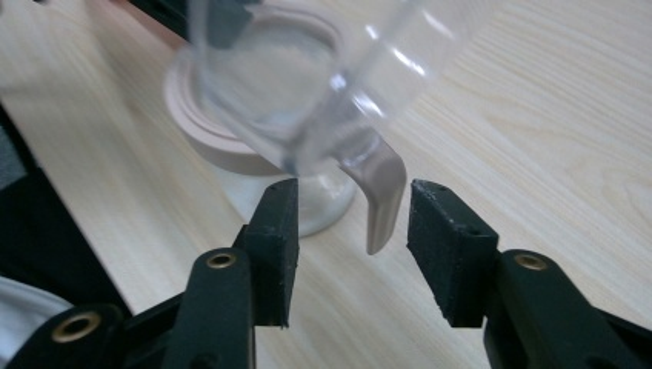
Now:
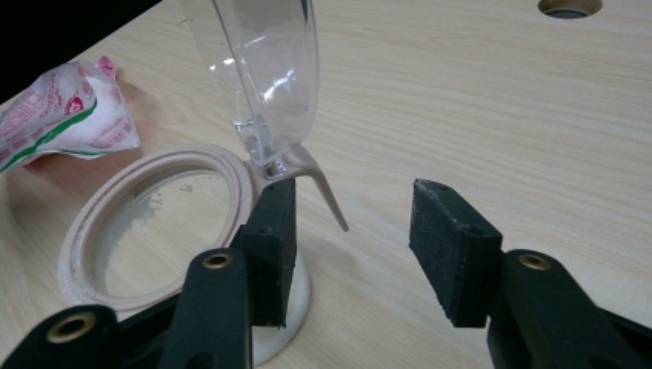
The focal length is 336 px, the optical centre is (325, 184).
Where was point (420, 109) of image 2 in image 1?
[548, 44]
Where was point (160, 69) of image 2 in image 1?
out of view
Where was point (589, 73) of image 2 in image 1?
out of view
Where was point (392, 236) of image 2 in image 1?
[511, 153]
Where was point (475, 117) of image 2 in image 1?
[604, 65]
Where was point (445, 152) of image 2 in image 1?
[569, 91]
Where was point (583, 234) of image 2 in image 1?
out of view
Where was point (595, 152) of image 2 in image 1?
out of view
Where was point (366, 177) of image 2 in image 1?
[489, 95]
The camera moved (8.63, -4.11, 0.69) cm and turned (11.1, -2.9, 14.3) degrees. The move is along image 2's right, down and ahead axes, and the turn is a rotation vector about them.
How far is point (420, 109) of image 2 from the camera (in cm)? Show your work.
In image 1: (548, 44)
Lens distortion: small
With the camera's turn undone = (548, 44) rotated by (-11.1, 2.9, -14.3) degrees = (523, 62)
Parallax in x = 523 - 420 = 103 px
Pixels from centre = 523 - 325 = 198 px
Depth = (focal length * move right - pixels from centre * move ahead) / parallax = (336 * 8.63 - 198 * 0.69) / 103 = (2899.68 - 136.62) / 103 = 2763.06 / 103 = 26.8 cm
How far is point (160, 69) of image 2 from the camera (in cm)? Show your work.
In image 1: out of view, so can't triangulate
Depth: about 39.7 cm
